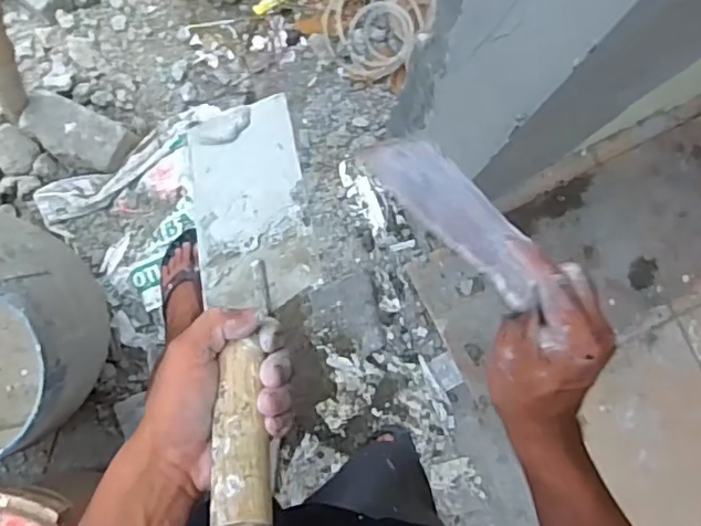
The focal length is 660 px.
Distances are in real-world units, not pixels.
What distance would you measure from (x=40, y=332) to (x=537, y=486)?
0.74 meters

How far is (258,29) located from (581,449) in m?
1.34

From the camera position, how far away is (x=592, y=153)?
1350mm

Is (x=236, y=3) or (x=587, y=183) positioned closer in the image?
(x=587, y=183)

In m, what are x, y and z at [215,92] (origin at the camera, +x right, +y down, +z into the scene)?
(-0.310, -0.392, 1.543)

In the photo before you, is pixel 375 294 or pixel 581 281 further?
pixel 375 294

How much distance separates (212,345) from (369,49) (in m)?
1.27

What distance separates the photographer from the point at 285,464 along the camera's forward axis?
1412mm

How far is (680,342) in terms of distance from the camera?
1334 millimetres

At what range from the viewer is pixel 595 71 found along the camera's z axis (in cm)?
117.2

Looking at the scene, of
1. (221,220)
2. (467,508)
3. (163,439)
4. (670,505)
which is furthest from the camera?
(467,508)

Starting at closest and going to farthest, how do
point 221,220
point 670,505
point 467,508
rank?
point 221,220 → point 670,505 → point 467,508

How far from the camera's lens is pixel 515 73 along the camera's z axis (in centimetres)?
64.9

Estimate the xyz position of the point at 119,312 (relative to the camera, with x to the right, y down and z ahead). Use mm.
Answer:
(-492, 107, 1425)

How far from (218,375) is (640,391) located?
45.02 inches

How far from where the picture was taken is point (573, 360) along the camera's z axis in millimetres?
387

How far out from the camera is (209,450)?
402 millimetres

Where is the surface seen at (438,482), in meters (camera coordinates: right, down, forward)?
(0.196, 0.488, 1.435)

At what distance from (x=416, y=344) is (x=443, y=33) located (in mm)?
787

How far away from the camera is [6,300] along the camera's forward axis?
3.000 ft

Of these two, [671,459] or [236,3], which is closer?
[671,459]

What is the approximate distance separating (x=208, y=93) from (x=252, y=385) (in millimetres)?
1259

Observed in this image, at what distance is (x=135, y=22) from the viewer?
154.8 centimetres
